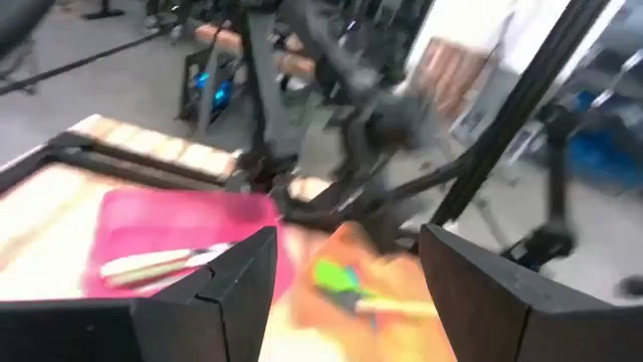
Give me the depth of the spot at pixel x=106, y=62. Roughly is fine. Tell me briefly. Looks like 286 cm.
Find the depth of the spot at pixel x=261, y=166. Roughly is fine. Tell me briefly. Estimated at 56 cm.
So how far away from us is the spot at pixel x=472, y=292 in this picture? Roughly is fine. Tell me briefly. Estimated at 8 cm.
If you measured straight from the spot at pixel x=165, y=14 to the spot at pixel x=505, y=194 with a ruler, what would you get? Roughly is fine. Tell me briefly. My estimate is 429 cm.
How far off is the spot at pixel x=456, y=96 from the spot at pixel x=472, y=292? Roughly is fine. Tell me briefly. Close to 491 cm.
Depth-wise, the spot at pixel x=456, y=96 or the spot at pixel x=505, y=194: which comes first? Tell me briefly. The spot at pixel x=505, y=194 is the nearer one.
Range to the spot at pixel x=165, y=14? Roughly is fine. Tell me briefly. Looks like 379 cm.
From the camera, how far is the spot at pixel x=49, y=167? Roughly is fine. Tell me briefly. Around 56 cm.
